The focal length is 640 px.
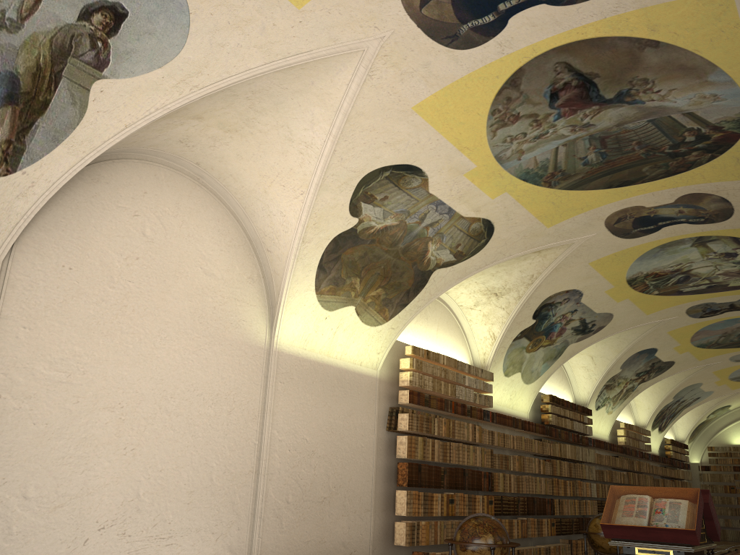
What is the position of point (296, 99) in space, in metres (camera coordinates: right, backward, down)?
(-1.05, -9.13, -2.72)

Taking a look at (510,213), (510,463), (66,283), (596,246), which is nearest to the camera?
(66,283)

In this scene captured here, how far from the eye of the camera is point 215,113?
9096 millimetres

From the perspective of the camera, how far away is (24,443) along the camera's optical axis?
7778 mm

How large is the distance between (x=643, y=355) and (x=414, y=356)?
12.5 m

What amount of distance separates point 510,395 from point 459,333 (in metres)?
2.98

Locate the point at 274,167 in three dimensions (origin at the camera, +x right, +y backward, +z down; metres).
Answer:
(-1.52, -10.26, -1.97)

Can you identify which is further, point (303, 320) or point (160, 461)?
point (303, 320)

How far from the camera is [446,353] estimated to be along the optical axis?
16354 mm

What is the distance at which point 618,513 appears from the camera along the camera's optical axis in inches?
364

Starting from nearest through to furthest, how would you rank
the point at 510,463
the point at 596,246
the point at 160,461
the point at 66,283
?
the point at 66,283 < the point at 160,461 < the point at 596,246 < the point at 510,463

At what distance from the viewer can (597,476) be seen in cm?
2233

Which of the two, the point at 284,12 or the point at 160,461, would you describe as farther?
the point at 160,461

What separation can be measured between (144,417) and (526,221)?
8.22 m

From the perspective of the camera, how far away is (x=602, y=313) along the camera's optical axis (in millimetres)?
18512

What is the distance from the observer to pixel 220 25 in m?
7.61

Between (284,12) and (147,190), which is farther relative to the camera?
(147,190)

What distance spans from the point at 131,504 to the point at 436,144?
23.1 feet

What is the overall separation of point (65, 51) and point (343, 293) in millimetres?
6434

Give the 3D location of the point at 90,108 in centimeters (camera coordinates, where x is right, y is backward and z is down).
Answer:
(-337, -773, -220)

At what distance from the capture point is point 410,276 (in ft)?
43.2

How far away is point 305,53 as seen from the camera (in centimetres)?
824

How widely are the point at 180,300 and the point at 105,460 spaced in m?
2.59
